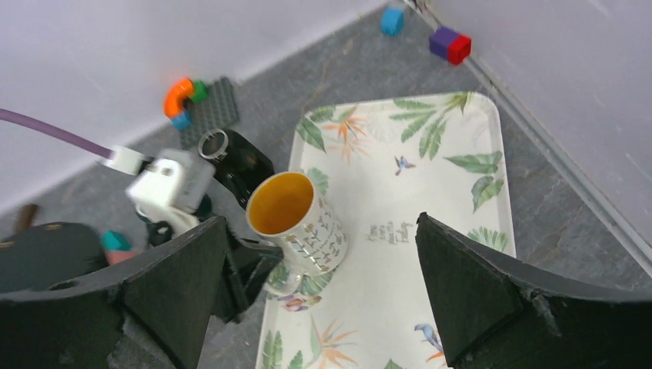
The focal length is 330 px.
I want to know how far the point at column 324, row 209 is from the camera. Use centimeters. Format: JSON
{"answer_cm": 37.6}

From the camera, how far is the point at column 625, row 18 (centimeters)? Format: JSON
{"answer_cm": 28.5}

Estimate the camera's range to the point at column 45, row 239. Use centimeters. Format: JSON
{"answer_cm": 18.4}

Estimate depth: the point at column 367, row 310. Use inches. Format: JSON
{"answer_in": 16.4}

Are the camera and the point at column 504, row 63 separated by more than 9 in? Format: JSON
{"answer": true}

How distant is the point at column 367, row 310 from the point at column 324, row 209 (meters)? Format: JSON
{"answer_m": 0.146}

